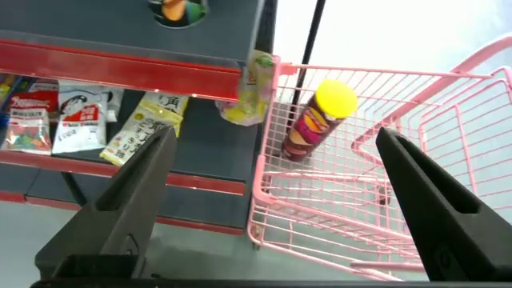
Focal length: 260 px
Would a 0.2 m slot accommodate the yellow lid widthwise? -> Yes.
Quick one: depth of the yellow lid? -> 0.400 m.
